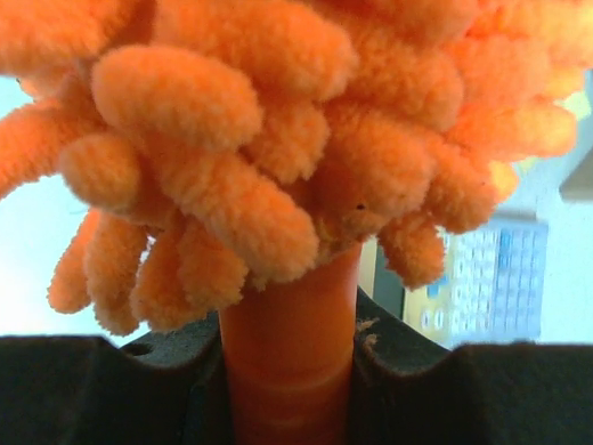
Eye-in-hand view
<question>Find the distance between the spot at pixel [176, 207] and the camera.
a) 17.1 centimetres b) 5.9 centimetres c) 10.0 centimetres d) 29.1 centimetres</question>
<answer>b)</answer>
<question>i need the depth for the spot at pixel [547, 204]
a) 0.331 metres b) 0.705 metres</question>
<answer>a)</answer>
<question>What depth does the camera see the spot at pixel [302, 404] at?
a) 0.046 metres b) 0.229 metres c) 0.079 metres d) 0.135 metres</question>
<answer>c)</answer>
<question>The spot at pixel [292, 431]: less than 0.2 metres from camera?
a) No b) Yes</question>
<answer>b)</answer>
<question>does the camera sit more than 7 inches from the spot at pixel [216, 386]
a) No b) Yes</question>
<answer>a)</answer>
